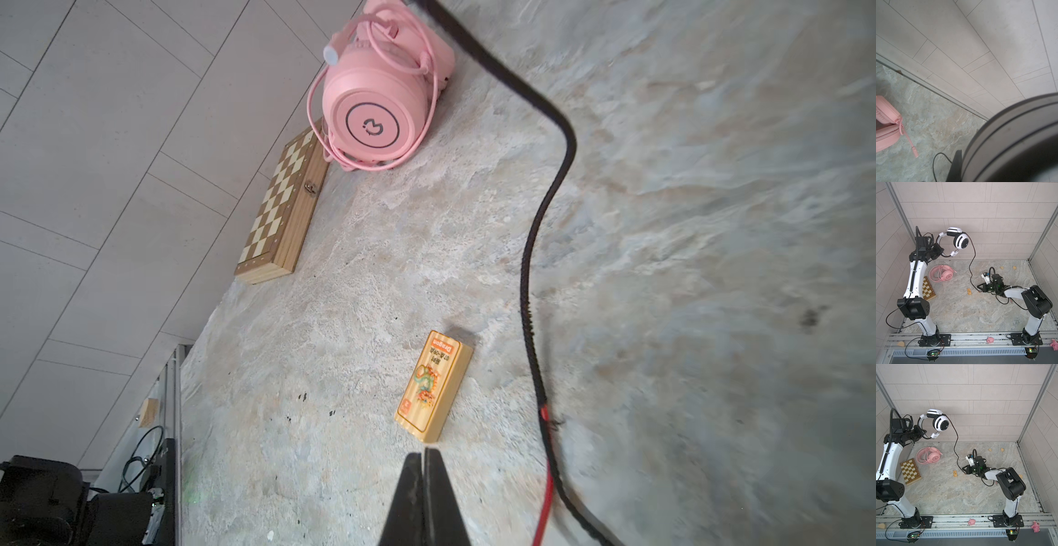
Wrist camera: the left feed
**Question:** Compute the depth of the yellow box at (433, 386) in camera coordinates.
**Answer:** roughly 189 millimeters

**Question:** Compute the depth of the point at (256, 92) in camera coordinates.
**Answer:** roughly 513 millimeters

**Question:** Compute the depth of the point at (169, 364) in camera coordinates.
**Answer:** roughly 588 millimeters

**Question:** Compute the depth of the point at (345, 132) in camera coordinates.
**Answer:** roughly 308 millimeters

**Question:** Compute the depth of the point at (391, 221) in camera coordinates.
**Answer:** roughly 309 millimeters

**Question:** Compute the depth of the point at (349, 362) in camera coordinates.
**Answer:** roughly 268 millimeters

